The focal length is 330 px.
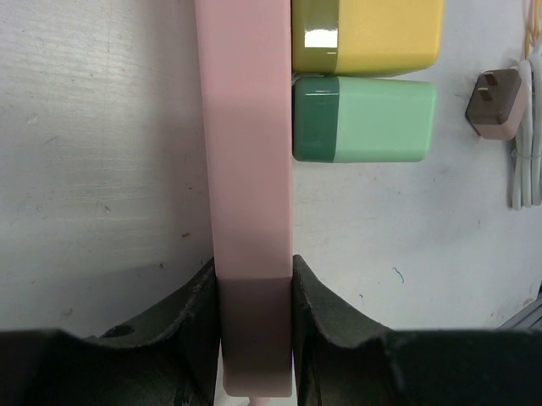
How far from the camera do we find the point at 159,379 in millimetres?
58

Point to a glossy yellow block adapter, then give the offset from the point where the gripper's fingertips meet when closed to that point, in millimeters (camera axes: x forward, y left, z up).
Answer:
[368,35], offset (-53, -35, 74)

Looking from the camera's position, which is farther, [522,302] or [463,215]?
[522,302]

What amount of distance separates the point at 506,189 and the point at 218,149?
0.363 metres

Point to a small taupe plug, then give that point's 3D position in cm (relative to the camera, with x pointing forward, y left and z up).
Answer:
(498, 103), at (25.1, -17.1, 7.9)

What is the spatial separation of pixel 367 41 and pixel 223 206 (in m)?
0.066

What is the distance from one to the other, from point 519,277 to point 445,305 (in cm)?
21.9

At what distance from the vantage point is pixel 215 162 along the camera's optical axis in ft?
0.335

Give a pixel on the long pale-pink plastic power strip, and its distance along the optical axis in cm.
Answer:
[251, 169], 10.3 cm

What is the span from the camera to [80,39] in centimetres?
10.3

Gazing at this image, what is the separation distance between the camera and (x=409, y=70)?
106 mm

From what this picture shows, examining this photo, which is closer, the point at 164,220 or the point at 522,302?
the point at 164,220

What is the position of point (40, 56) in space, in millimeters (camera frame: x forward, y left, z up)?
(98, 71, 45)

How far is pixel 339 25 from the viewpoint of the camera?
0.094 m

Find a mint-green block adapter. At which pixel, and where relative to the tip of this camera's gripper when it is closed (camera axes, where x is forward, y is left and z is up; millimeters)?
(364, 118), offset (-47, -35, 51)

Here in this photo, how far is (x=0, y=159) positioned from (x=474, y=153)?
32.0cm

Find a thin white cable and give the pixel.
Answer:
[527, 161]

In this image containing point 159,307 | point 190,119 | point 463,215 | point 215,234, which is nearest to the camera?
point 159,307

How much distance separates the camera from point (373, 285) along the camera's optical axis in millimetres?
233

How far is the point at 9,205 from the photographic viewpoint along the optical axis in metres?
0.101

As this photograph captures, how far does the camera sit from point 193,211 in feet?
0.456

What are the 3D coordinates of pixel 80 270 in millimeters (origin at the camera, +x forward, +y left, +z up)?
(117, 70, -23)
